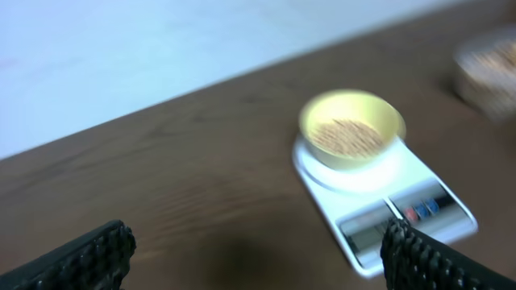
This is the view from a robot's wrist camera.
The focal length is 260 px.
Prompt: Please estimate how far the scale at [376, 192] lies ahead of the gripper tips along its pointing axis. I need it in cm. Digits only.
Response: 19.1

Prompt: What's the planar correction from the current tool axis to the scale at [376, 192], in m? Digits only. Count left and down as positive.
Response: [-0.144, 0.121]

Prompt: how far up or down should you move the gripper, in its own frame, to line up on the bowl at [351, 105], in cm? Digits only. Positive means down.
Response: 3.8

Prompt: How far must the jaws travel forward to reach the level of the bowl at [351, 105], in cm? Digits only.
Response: 28.4

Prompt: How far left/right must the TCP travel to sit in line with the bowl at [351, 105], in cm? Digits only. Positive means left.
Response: -12.9

